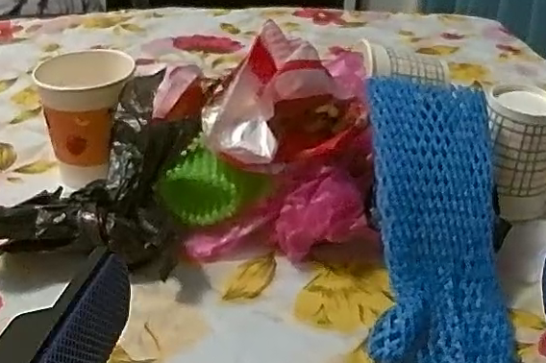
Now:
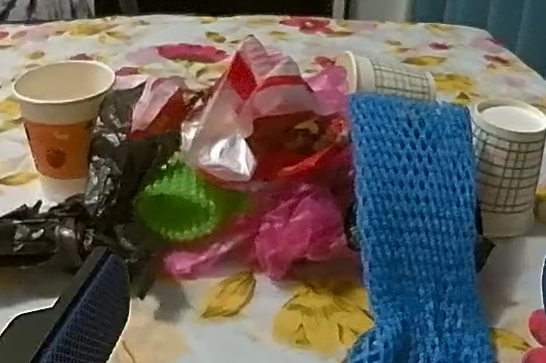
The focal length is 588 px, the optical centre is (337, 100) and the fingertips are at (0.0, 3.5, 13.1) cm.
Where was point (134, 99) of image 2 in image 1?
[154, 85]
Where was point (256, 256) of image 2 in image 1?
[276, 239]
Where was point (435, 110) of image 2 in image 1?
[452, 94]
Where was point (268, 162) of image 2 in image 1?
[289, 145]
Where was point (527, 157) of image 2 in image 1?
[542, 140]
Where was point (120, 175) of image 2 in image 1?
[142, 159]
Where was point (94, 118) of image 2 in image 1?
[115, 104]
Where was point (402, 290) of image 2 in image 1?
[422, 269]
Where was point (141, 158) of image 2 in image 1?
[162, 143]
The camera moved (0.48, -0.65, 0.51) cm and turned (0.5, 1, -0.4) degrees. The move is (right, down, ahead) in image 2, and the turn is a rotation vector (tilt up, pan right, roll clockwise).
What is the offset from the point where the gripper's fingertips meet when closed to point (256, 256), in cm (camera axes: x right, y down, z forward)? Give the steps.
In image 1: (276, 239)
Lens distortion: too large to triangulate
Depth: about 32.4 cm
Right of the camera: about -4.6 cm
Down from the camera: about 8.9 cm
From the fingertips = (right, down, depth) - fingertips = (-4.6, 8.9, 32.4) - (0.0, 3.5, 13.1) = (-4.6, 5.4, 19.3) cm
Between the fingers? no
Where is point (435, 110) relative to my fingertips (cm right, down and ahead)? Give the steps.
In image 1: (452, 94)
Lens distortion: too large to triangulate
Depth: about 34.3 cm
Right of the camera = (x - centre x) * depth / focal length = (435 - 337) * 34.3 / 588 = 5.7 cm
Down from the camera = (y - centre y) * depth / focal length = (110 - 100) * 34.3 / 588 = 0.6 cm
From the fingertips = (right, down, depth) - fingertips = (5.7, 0.6, 34.3) - (0.0, 3.5, 13.1) = (5.7, -2.9, 21.2) cm
Between the fingers? no
